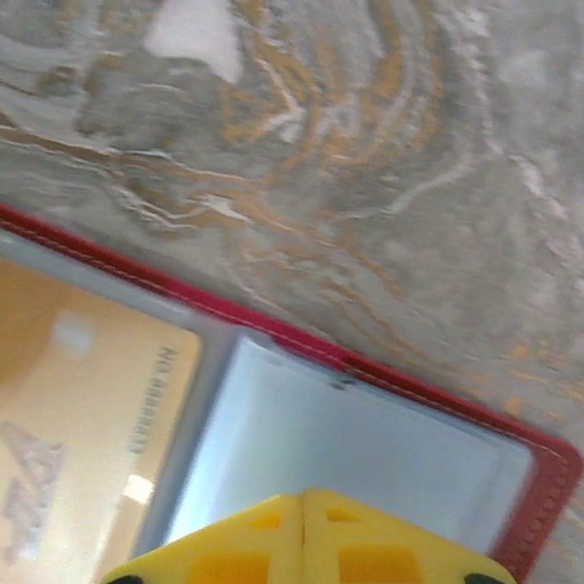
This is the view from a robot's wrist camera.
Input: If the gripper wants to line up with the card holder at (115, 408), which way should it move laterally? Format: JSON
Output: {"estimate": "left"}
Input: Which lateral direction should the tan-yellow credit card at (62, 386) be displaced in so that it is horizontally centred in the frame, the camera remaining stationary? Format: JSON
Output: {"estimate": "right"}
